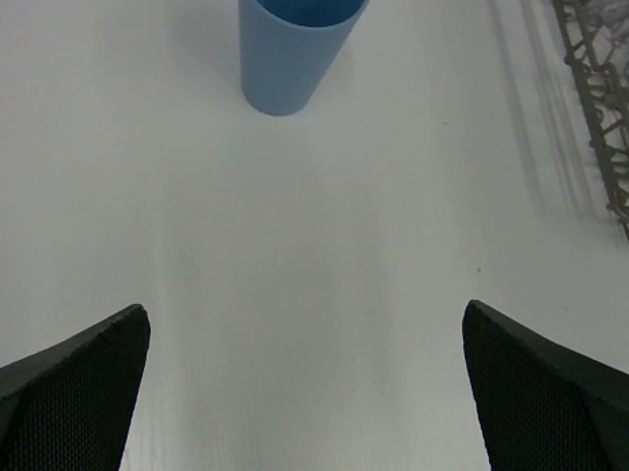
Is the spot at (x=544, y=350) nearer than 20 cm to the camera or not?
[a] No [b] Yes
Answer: [b] Yes
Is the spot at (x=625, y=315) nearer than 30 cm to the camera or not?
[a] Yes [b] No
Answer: [b] No
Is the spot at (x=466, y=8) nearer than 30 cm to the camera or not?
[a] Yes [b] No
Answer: [b] No
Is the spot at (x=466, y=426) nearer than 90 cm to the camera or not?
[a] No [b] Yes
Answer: [b] Yes
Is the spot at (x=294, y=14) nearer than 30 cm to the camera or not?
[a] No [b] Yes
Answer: [a] No
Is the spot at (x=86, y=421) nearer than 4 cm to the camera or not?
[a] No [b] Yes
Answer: [a] No
